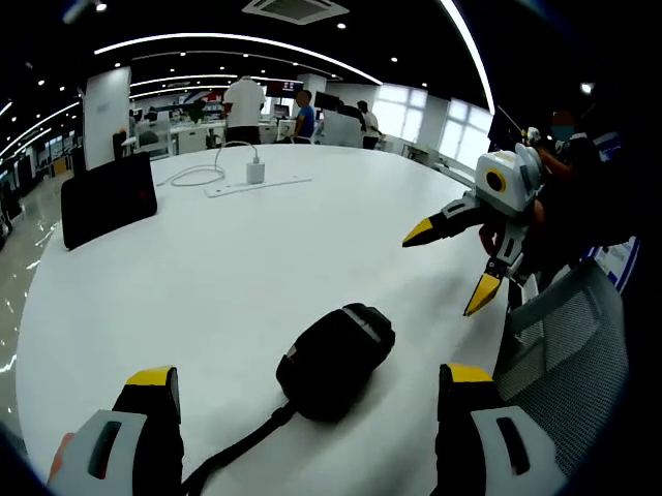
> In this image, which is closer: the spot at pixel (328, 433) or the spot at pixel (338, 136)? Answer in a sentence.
It's the spot at pixel (328, 433).
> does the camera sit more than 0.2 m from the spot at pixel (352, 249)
yes
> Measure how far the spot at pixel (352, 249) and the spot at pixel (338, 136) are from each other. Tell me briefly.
Roughly 1.56 m.
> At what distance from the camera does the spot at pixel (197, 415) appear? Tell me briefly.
Somewhere near 0.12 m.
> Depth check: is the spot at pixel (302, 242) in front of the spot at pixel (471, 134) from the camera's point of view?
yes
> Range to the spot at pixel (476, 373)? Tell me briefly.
0.08 m, roughly.
